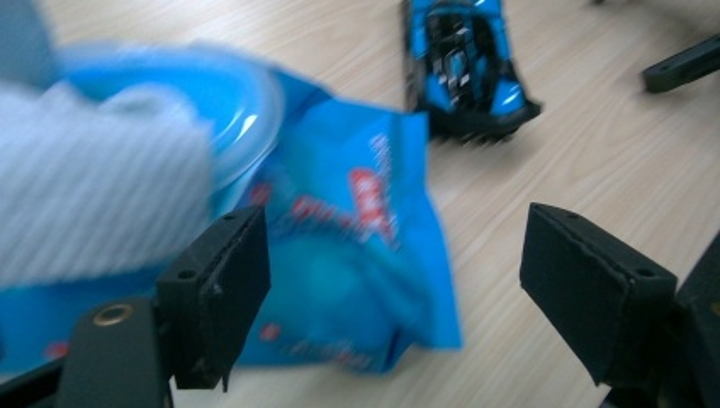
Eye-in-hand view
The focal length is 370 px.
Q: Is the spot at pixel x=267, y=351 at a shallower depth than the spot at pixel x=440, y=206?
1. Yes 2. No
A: 1
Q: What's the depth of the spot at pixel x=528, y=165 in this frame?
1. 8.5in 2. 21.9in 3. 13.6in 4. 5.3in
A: 1
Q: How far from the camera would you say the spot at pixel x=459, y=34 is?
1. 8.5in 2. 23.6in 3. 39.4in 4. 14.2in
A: 1
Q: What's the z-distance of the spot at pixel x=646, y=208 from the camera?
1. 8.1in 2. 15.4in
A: 1
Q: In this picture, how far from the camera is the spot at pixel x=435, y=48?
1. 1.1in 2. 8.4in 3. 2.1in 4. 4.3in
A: 2
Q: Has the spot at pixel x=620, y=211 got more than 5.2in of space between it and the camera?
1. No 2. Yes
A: 2
